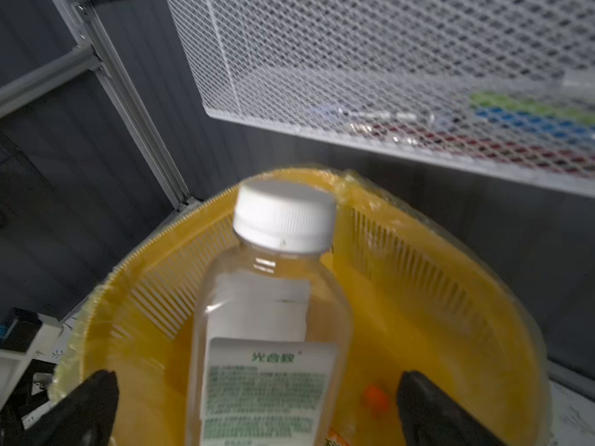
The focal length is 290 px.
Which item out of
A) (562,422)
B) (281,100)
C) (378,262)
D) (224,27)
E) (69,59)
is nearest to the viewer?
(224,27)

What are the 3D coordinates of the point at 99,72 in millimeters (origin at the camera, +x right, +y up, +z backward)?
(-405, 289, -540)

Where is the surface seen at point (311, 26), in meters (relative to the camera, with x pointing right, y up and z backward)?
(0.009, 0.128, -0.204)

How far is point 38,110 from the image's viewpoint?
18.75 inches

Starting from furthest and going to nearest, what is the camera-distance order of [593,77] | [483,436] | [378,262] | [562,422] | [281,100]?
[562,422], [378,262], [281,100], [593,77], [483,436]

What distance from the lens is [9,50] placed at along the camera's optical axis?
421 mm

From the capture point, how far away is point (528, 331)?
16.1 centimetres

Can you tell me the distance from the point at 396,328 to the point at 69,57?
66.9 centimetres

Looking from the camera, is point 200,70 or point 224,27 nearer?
point 224,27

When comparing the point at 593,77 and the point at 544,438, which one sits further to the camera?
the point at 593,77

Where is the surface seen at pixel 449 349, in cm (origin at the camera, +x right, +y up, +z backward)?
(10.8, -8.6, -22.7)

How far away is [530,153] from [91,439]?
21.8cm

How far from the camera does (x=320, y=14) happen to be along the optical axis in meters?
0.197

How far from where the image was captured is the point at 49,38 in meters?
0.462

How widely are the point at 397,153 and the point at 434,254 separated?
7.0 cm

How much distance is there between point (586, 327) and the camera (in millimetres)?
378

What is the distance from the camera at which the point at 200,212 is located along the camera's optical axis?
26.6cm

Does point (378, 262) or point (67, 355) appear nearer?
point (67, 355)

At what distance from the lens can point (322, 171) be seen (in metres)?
0.269

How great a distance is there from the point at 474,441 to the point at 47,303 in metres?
0.807

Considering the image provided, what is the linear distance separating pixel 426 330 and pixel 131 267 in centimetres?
25.0

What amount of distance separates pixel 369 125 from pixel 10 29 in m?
0.612

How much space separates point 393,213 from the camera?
0.229 metres
